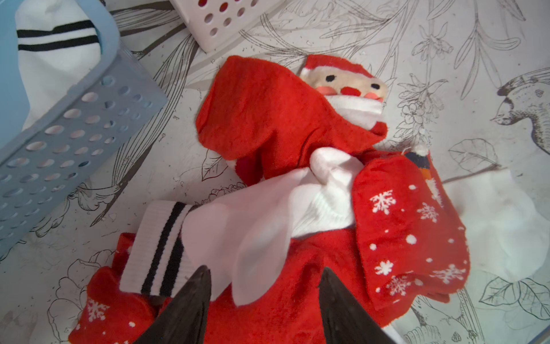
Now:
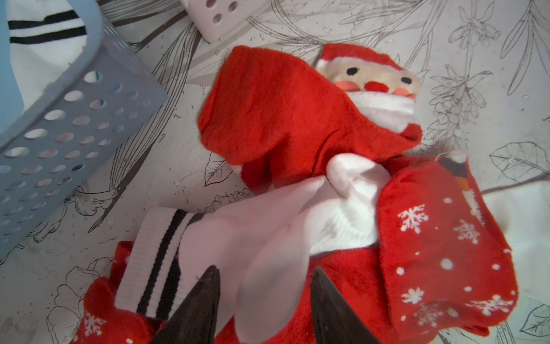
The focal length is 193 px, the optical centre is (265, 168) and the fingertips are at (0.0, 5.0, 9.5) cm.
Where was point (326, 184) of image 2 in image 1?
[309, 174]
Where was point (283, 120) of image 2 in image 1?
[272, 119]
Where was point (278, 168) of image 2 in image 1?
[268, 162]
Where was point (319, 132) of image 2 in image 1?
[303, 129]
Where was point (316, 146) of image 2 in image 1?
[300, 141]
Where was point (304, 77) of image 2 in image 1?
[289, 83]
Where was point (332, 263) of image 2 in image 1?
[315, 242]
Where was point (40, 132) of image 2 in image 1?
[58, 128]
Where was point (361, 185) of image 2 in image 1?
[338, 174]
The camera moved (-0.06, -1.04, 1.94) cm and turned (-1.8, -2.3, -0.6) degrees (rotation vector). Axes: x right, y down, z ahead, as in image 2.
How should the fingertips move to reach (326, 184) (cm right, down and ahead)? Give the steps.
Same point in image 1: (309, 174)
Lens distortion: small, but non-square pixels can throw off triangulation
Depth ~ 12.9 cm
Right of the camera = (x - centre x) * depth / focal length = (326 - 265) * 12.9 / 193 = 4.1 cm
Down from the camera = (y - centre y) * depth / focal length = (184 - 168) * 12.9 / 193 = 1.1 cm
From the fingertips = (right, down, depth) - fingertips = (4.1, 1.1, 12.9) - (0.0, 5.0, 9.5) = (4.1, -3.9, 3.4) cm
Would the fingertips close on that exact spot? no
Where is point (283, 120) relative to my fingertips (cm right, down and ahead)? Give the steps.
Same point in image 1: (272, 119)
Lens distortion: small
With the camera's turn undone = (272, 119) rotated by (1.8, 2.3, 0.6) degrees = (280, 112)
Parallax in y = 112 - 120 = -8 px, too small to triangulate
Depth ~ 12.1 cm
Right of the camera ~ 1.1 cm
Down from the camera ~ -2.8 cm
From the fingertips = (right, down, depth) - fingertips = (1.1, -2.8, 12.1) - (0.0, 5.0, 9.5) = (1.1, -7.8, 2.6) cm
Would the fingertips close on that exact spot? no
